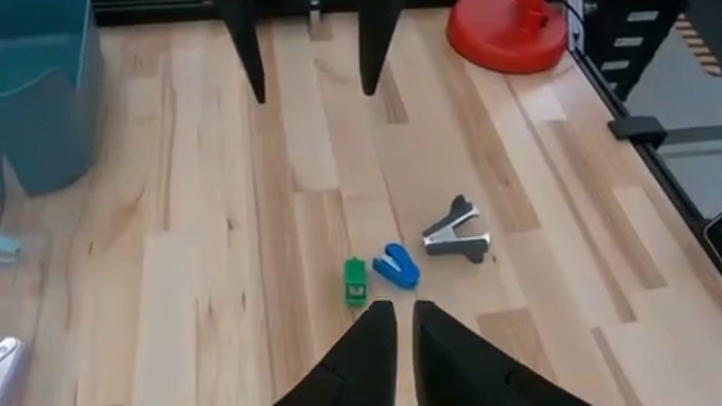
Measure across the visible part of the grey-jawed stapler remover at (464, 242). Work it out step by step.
True span ≈ 4.8 cm
Edge pixels: (441, 221), (482, 258)
Apparent span = √((482 − 441)² + (258 − 221)²) = 55 px
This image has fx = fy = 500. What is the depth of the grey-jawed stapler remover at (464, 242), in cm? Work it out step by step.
Depth = focal length × true span ÷ apparent span = 500 × 4.8 ÷ 55 = 43.6 cm
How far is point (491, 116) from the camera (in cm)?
54.7
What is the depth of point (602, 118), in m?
0.554
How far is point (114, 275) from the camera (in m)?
0.409
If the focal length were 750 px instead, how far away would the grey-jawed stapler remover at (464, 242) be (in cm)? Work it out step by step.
Depth = focal length × true span ÷ apparent span = 750 × 4.8 ÷ 55 = 65.5 cm
